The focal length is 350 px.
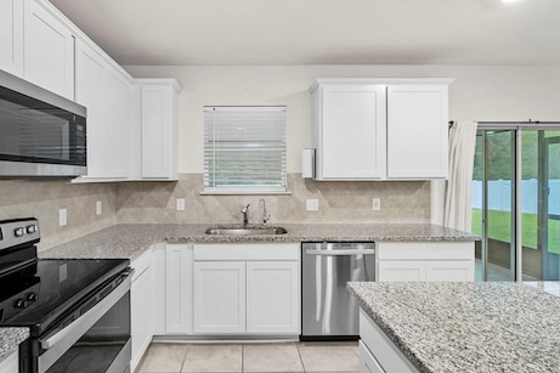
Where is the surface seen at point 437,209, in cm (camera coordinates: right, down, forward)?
(158, 23, 377)

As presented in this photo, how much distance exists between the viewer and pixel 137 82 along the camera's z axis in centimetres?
308

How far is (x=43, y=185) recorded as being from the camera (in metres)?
2.22

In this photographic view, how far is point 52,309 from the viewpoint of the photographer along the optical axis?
3.85 ft

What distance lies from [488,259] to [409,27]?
253 centimetres

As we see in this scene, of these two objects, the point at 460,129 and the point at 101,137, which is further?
the point at 460,129

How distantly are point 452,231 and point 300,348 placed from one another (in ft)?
5.58

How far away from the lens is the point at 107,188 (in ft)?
10.7

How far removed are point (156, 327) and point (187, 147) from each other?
5.58ft

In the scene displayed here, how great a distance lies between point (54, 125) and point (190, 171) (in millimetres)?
1891

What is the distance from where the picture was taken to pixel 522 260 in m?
3.91

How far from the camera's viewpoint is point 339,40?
301cm

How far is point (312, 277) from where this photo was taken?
9.75 ft

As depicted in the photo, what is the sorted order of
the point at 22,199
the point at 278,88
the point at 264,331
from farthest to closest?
the point at 278,88
the point at 264,331
the point at 22,199

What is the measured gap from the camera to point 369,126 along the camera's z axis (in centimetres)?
332

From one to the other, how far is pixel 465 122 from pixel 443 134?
0.52 meters

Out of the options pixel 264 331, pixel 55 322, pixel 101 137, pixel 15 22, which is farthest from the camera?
pixel 264 331

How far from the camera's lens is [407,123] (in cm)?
334

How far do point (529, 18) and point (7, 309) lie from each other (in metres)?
3.56

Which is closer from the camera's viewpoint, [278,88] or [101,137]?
[101,137]

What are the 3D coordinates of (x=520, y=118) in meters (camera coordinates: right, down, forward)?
(2.41, -0.69, 3.86)

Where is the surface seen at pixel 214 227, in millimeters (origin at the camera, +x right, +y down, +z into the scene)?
(-651, 401, 3384)

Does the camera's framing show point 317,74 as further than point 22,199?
Yes
